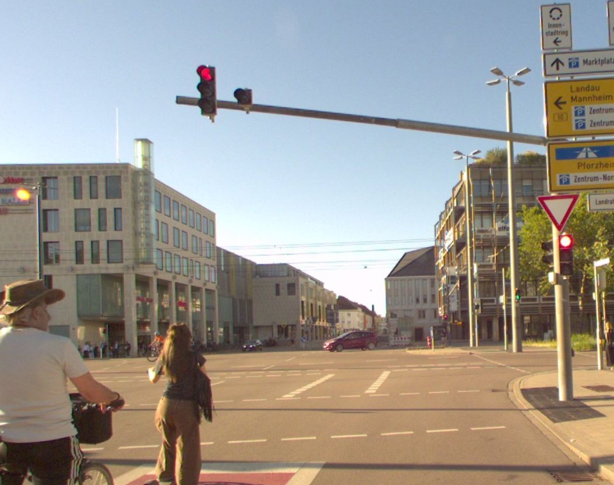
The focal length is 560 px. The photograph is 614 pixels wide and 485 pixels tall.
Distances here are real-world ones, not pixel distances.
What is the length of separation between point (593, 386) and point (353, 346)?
29068 mm

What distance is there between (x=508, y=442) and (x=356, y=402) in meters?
4.88

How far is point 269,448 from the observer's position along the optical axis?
728 cm

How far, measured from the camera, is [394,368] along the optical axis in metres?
20.7

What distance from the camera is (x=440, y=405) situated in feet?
33.7

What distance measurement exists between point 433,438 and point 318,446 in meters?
1.55

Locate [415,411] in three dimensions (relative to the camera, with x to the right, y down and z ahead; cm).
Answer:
(194, 298, 974)

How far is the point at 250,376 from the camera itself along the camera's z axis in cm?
1974

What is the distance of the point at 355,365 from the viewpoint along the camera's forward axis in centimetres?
2296

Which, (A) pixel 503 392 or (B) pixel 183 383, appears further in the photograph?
(A) pixel 503 392

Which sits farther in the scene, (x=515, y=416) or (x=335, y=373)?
(x=335, y=373)

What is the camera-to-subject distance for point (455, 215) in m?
66.2

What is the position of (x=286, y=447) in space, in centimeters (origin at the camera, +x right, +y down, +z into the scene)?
(-26, 262, 729)

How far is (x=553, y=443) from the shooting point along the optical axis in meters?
6.51

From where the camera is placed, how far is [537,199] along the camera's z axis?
426 inches

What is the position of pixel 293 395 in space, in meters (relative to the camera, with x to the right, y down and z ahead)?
(-0.28, 3.53, 13.29)

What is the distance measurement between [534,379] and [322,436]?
8.79 metres

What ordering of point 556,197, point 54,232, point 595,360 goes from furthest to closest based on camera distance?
point 54,232 → point 595,360 → point 556,197

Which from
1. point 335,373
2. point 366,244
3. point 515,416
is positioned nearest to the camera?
point 515,416

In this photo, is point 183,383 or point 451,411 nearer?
point 183,383

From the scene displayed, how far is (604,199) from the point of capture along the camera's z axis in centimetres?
1032

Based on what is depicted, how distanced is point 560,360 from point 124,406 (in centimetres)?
2144

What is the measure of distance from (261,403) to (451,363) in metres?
12.1
